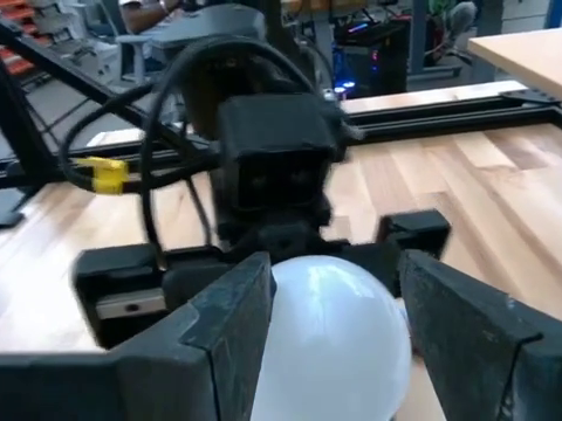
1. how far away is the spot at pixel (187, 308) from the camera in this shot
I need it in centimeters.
7.2 cm
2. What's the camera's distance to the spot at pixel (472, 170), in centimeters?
37.7 cm
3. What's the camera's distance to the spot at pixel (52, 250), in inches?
14.7 in
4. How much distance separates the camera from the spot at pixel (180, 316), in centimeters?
6.9 cm
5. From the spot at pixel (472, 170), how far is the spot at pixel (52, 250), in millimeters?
420 mm
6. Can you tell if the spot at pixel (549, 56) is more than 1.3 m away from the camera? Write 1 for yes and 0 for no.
0
